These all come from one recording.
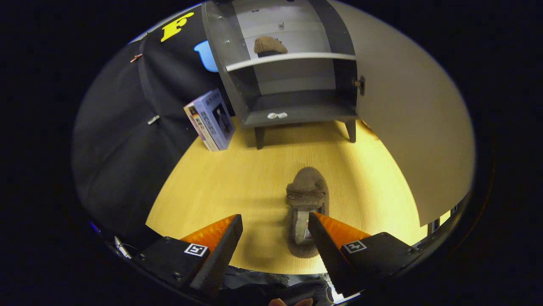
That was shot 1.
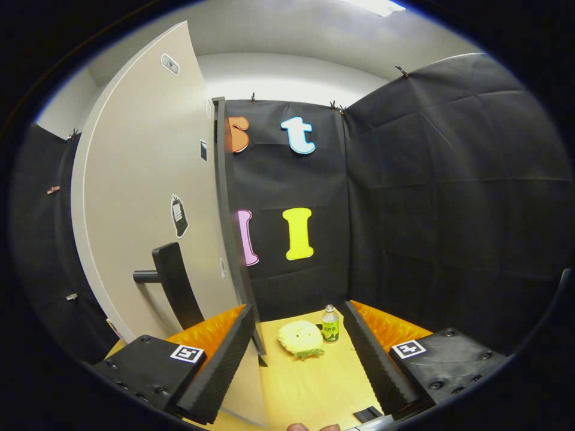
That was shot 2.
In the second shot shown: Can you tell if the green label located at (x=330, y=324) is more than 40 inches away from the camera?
No.
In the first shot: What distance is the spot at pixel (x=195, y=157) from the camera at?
23.1 inches.
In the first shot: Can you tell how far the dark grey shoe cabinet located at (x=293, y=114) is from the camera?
15.9 inches.
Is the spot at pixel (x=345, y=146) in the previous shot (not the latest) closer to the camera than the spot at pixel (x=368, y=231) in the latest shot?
Yes.
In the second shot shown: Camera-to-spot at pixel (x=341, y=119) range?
39.8 inches.
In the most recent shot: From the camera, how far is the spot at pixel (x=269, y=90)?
38.1 inches.
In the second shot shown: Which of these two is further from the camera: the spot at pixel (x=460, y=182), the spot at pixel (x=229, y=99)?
The spot at pixel (x=229, y=99).
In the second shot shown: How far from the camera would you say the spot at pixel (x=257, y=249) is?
35.9 inches.
